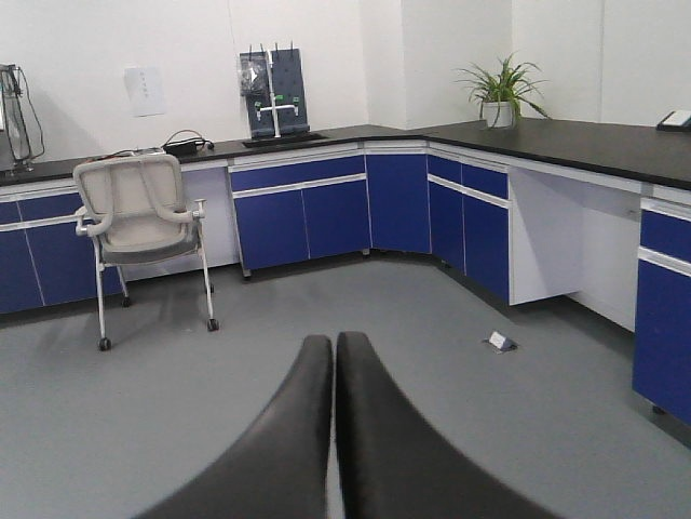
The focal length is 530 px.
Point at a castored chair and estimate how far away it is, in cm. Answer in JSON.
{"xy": [139, 211], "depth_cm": 230.8}
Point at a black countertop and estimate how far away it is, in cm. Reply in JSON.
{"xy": [582, 141], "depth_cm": 204.5}
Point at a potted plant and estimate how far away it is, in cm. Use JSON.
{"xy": [498, 92], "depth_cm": 271.1}
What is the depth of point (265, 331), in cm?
241.7
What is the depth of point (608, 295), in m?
2.191
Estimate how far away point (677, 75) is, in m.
2.061
